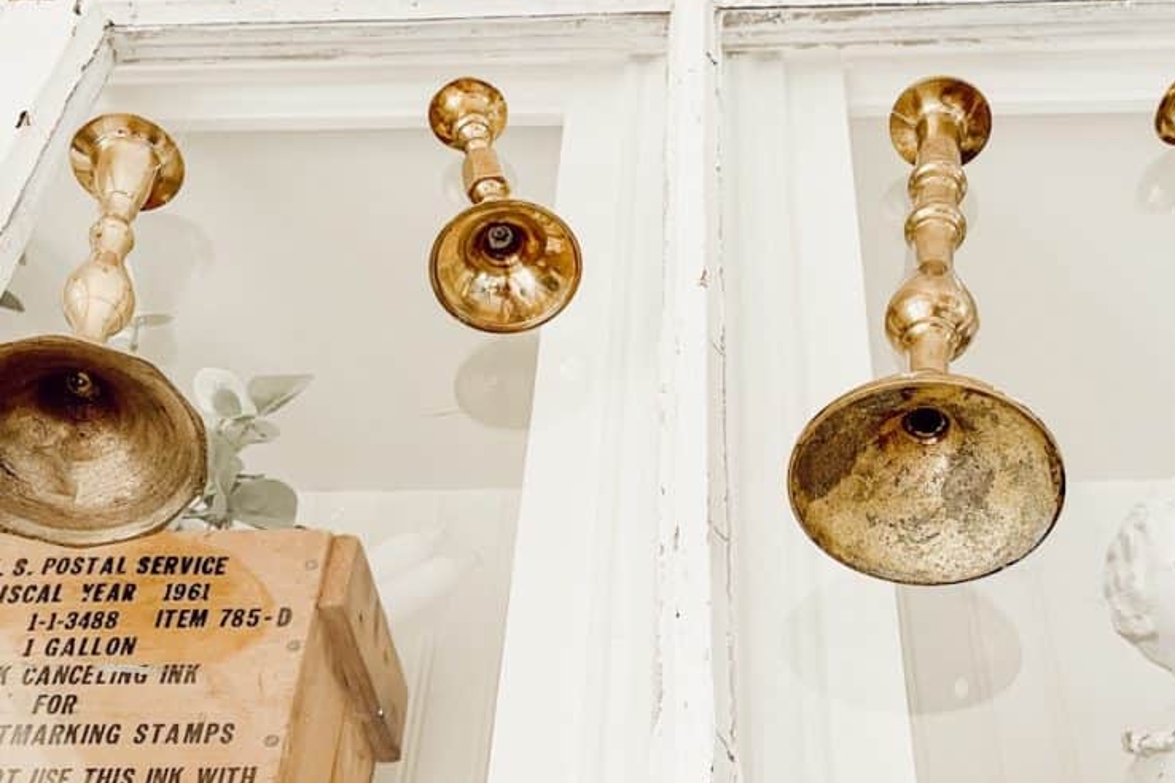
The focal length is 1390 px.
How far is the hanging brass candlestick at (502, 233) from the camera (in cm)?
80.4
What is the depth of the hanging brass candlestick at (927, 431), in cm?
64.6
